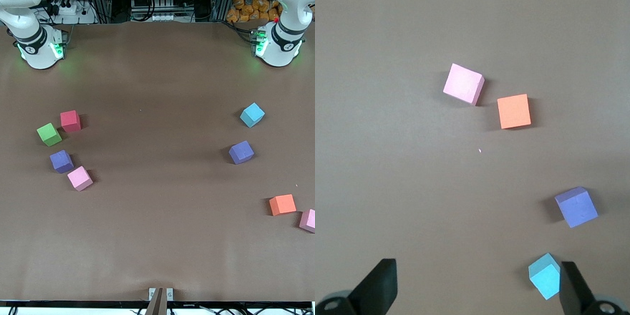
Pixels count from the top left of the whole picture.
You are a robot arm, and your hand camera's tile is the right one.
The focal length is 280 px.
- Shift the hand to face the orange cube at (514, 111): how much over and up or down? [cm] Round it. Format: JSON Positive means right and down.
- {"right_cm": 5, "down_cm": -14}
- how far ahead of the gripper tips is the orange cube at (514, 111) along its axis
[cm] Round it. Format: JSON
- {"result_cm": 40}
